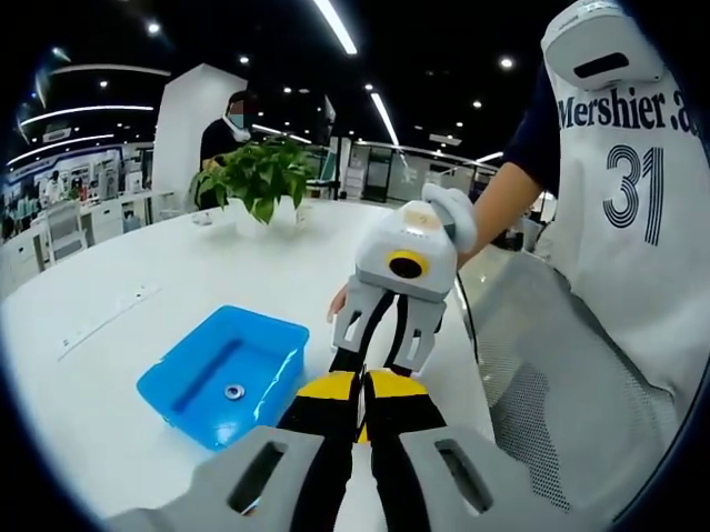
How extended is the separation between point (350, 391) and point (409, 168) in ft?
18.93

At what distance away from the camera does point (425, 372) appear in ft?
0.89

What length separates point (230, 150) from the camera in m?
1.21

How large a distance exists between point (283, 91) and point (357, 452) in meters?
4.54

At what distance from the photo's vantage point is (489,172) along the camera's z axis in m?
4.90

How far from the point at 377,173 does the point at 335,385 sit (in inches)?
224.25

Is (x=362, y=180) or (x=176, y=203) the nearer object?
(x=176, y=203)

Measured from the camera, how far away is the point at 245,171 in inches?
22.35

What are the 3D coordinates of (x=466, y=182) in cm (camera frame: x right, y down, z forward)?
(275.2, -207.5, 507.4)

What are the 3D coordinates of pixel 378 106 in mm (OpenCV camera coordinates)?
(428, -2980, 3599)

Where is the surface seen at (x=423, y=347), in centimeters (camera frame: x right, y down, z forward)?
(5.6, 6.6, 17.6)

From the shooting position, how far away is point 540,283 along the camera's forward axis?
0.28m

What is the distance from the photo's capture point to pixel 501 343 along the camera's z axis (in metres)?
0.30

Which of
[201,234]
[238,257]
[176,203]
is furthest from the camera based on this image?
[176,203]

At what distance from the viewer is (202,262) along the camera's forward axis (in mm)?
479

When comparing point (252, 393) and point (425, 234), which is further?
point (252, 393)

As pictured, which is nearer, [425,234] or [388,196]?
[425,234]

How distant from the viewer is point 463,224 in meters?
0.17

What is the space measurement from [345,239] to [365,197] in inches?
194.06

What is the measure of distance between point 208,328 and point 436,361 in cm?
29.6

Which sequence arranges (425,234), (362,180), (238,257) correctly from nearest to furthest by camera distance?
(425,234) → (238,257) → (362,180)

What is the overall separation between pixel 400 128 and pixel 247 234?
520.1cm

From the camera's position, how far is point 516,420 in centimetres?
19.6
